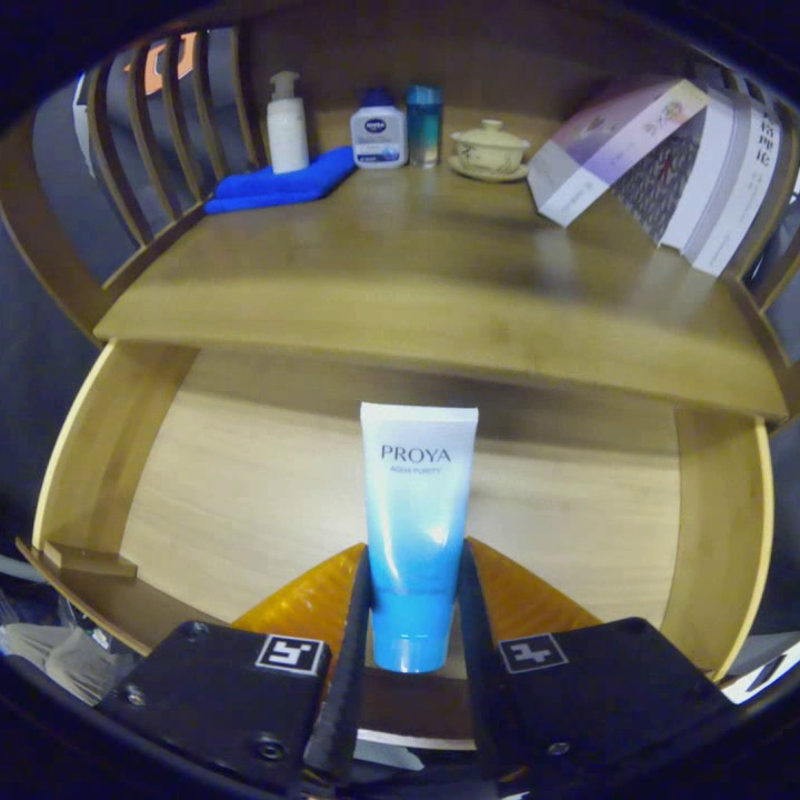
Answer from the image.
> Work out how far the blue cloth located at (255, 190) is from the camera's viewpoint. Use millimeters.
About 263 mm.
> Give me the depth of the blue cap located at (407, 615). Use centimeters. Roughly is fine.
It's 11 cm away.
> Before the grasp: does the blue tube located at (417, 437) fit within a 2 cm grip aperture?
no
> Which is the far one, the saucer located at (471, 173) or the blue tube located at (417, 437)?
The saucer is the farther one.
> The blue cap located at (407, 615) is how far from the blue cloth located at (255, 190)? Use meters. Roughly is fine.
Roughly 0.40 m in a straight line.
